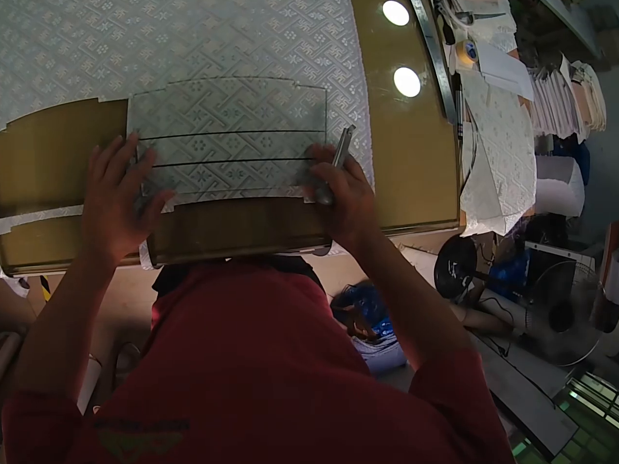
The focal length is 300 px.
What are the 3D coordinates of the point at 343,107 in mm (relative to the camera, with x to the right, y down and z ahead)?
(55, -183, 414)

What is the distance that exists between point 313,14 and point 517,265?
2.207 meters

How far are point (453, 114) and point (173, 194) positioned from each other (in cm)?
50.0

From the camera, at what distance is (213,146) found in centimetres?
36.8

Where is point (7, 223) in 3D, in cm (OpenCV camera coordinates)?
(-44.4, -1.2, 27.1)

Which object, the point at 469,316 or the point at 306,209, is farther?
the point at 469,316

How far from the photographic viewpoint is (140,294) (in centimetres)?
125.4

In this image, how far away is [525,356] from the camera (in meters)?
1.436

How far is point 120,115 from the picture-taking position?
0.321 meters

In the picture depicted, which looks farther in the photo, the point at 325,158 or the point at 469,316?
the point at 469,316

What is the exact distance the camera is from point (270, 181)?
0.398 meters

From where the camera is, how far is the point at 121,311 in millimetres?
1127

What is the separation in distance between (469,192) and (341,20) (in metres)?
0.392

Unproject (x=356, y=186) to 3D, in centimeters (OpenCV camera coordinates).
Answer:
(6.1, -5.8, 37.6)

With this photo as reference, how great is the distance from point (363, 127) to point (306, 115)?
8.9cm

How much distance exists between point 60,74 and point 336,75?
0.418 meters

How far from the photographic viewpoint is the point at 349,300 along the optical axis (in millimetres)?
1447

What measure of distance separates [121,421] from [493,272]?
2.262 m

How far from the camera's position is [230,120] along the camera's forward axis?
36.8 cm

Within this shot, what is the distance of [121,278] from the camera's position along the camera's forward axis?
121.1 cm
